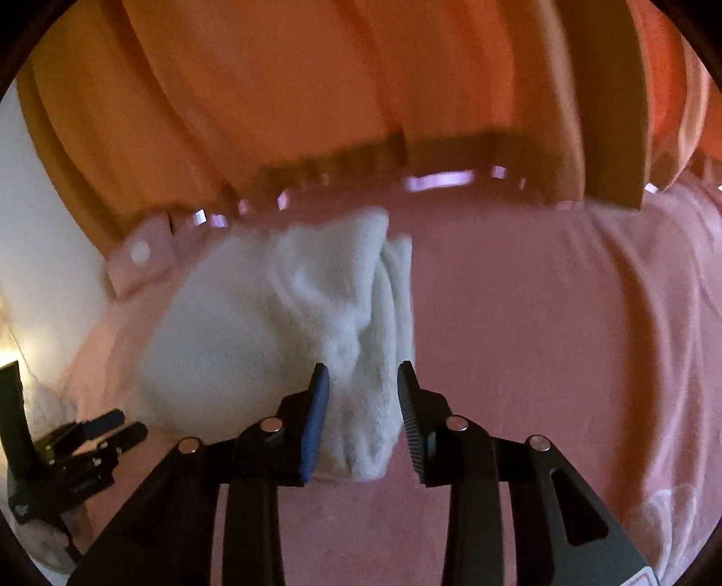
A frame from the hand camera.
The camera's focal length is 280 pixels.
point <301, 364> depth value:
15.9 centimetres.
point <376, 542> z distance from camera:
12.4 centimetres.
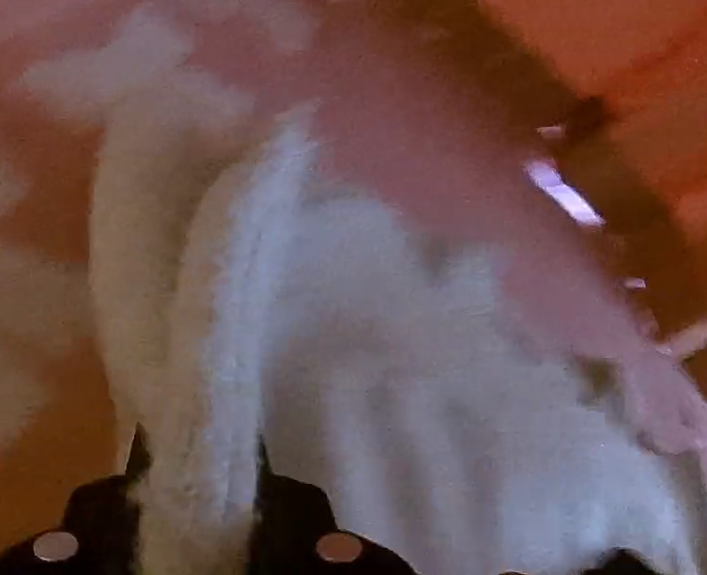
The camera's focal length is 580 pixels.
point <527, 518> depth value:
27.1 centimetres.
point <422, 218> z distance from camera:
35.3 centimetres.
